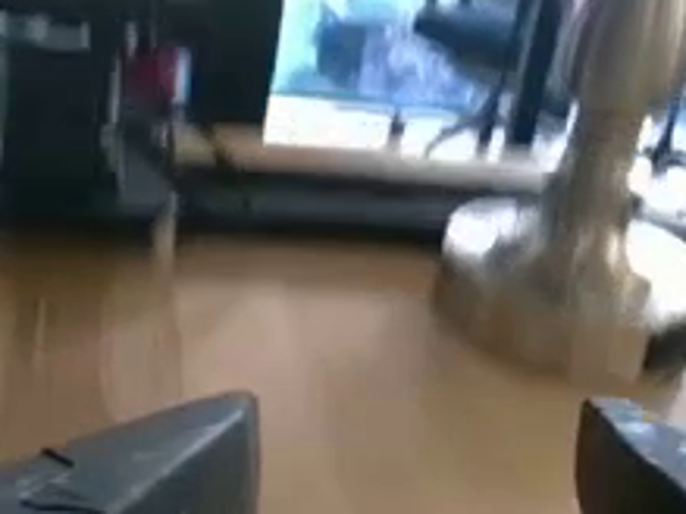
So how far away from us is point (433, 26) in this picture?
123.4 in from the camera.

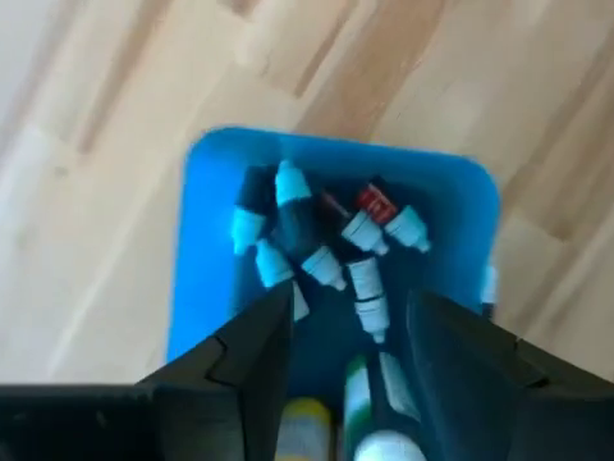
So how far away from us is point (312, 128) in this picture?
8.8 in from the camera.

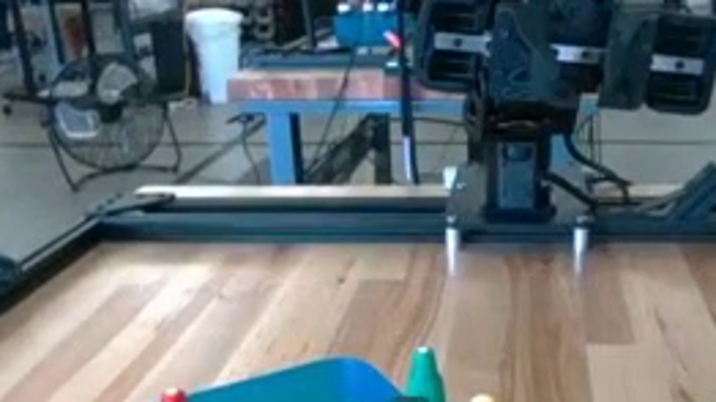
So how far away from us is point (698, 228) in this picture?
27.2 in from the camera.

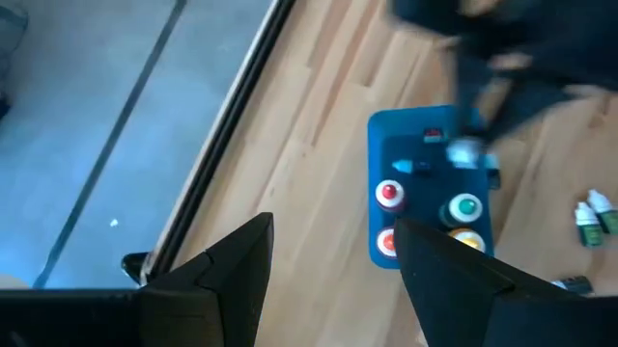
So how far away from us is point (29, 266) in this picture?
68.4 in from the camera.

